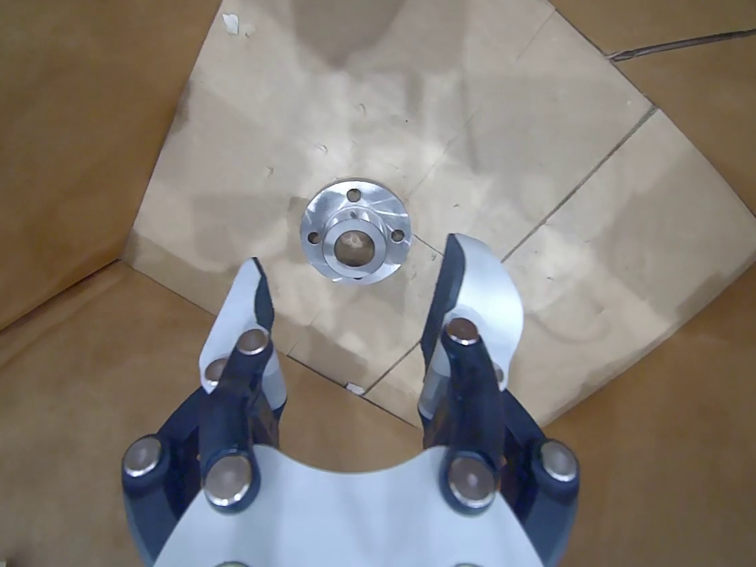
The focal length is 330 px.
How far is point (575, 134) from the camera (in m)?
0.147
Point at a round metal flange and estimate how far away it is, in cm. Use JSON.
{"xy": [356, 236], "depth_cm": 17.2}
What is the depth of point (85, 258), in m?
0.158
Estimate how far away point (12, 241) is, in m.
0.106
